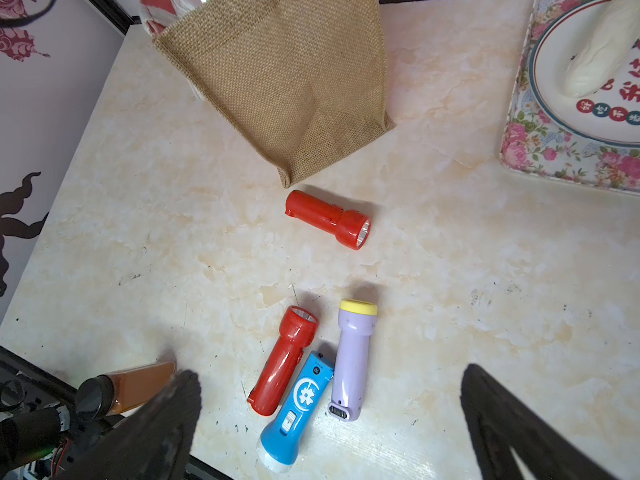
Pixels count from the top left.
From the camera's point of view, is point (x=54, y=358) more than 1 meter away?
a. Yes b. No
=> b. No
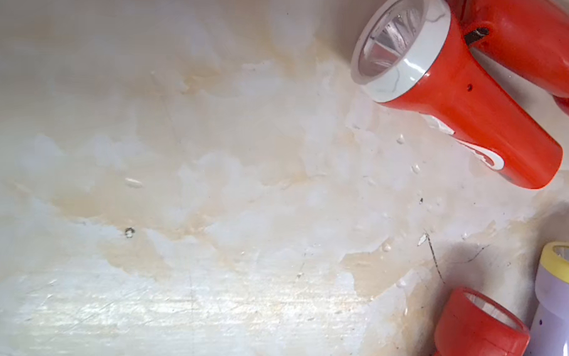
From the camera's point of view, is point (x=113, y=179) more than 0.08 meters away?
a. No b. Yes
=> b. Yes
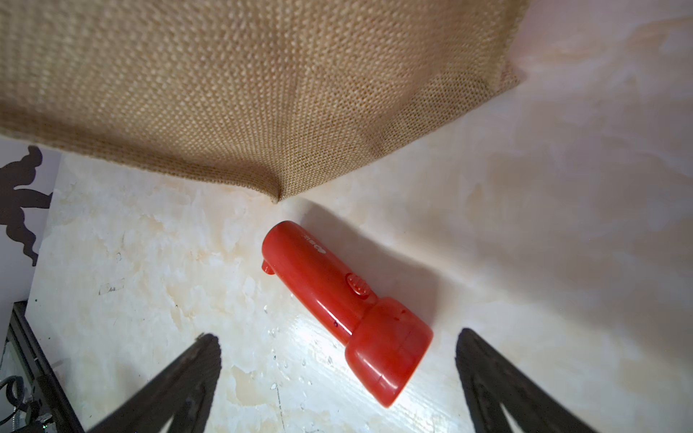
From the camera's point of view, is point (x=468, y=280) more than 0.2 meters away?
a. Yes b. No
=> b. No
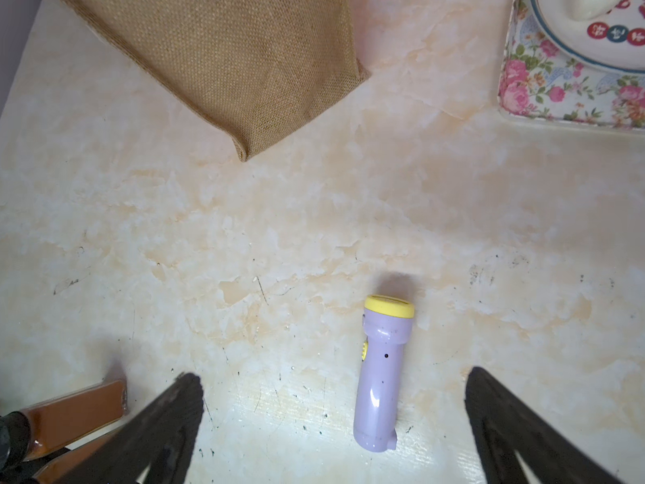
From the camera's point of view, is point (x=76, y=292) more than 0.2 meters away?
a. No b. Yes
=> b. Yes
